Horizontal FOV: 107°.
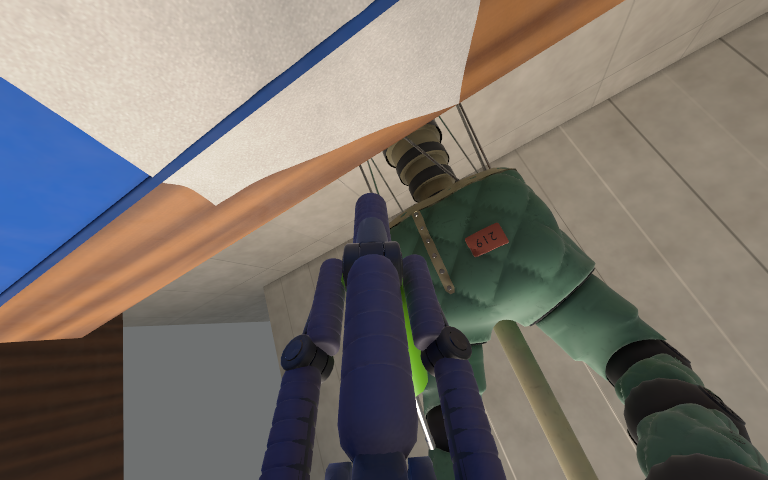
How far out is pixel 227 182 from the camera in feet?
0.92

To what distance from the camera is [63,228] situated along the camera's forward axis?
245 millimetres

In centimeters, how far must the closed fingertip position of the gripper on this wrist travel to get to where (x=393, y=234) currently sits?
46.8

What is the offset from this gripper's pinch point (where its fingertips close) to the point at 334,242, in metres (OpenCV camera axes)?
(-0.385, 0.009, 2.124)

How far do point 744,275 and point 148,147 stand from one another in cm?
225.2

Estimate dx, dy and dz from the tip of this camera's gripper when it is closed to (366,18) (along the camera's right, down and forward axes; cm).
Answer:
(-0.6, -14.9, 4.7)

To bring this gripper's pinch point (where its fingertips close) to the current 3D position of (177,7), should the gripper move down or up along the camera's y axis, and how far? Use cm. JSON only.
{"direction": "up", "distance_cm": 12.9}

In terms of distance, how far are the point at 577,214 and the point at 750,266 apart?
747mm

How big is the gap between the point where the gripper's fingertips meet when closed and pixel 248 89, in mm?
155

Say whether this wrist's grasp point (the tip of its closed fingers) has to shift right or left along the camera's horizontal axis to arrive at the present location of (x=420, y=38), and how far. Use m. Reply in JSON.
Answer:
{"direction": "right", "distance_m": 0.033}

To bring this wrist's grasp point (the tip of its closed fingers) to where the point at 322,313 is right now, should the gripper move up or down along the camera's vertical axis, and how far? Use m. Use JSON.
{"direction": "down", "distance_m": 0.019}

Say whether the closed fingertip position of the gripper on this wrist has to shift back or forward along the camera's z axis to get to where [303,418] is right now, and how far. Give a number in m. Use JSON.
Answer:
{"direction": "back", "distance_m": 0.043}

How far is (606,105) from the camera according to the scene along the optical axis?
1788 mm

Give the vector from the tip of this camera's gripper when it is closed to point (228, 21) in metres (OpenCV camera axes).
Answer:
(-0.081, -0.131, 0.025)

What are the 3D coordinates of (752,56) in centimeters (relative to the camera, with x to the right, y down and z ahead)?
(200.5, -99.8, 155.8)

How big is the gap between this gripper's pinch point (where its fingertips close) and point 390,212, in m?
2.02

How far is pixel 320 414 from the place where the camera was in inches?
81.36

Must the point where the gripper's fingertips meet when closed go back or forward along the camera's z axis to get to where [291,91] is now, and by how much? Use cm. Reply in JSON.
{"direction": "forward", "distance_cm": 7.9}

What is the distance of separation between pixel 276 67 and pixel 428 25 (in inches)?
4.58

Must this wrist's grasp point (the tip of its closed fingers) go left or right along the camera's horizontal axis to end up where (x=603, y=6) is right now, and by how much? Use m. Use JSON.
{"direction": "right", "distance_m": 0.200}
